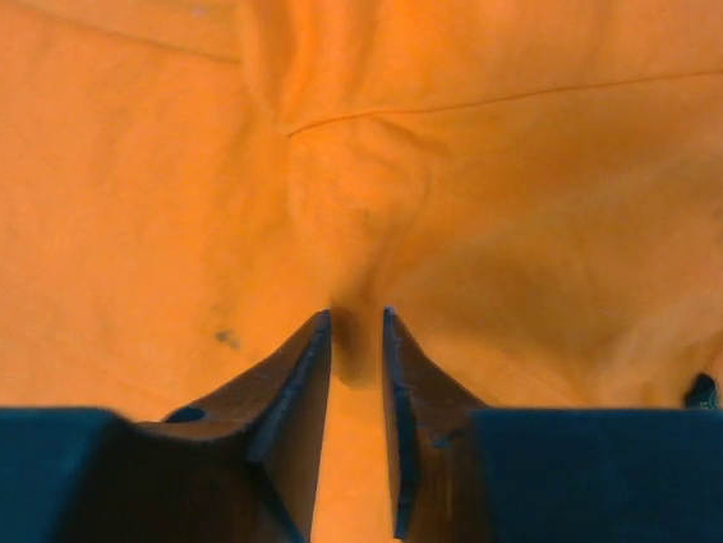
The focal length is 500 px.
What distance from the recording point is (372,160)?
0.557 feet

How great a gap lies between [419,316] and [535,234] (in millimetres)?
53

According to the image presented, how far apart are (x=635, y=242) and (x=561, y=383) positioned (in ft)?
0.207

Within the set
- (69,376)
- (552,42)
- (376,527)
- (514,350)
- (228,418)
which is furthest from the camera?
(376,527)

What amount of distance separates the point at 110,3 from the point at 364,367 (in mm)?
157

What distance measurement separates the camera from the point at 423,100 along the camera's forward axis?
163 mm

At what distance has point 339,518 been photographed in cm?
24.8

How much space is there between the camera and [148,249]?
19.7 centimetres

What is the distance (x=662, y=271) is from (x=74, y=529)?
19.6cm

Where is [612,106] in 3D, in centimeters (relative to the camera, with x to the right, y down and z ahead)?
(8.2, -5.3, 15.9)

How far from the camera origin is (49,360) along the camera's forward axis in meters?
0.223

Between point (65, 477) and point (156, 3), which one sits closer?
point (65, 477)

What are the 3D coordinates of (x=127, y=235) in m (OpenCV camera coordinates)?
(-0.091, -0.014, 0.195)

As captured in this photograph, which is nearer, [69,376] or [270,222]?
[270,222]

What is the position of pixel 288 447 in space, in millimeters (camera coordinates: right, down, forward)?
(-11, 27, 78)

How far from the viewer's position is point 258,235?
0.191 m

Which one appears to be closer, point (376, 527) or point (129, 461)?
point (129, 461)

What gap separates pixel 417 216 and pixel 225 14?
9.1 centimetres

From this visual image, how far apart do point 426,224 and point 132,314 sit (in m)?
0.127

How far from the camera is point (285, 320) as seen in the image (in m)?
0.205

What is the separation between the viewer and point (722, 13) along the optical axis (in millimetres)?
146

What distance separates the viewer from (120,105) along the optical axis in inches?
6.87

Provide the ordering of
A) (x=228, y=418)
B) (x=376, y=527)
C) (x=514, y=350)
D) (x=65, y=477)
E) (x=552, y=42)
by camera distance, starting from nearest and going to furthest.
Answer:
(x=65, y=477) → (x=228, y=418) → (x=552, y=42) → (x=514, y=350) → (x=376, y=527)
